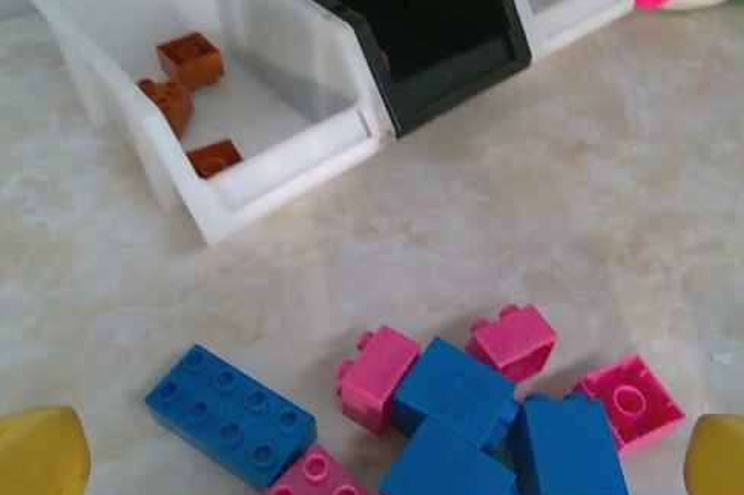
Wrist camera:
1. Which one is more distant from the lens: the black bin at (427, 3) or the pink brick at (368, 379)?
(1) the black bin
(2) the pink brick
(1) the black bin
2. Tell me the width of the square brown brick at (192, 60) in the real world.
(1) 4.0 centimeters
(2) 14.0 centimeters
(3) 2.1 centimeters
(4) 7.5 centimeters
(1) 4.0 centimeters
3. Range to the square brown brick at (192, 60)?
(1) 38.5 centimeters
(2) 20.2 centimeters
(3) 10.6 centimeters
(1) 38.5 centimeters
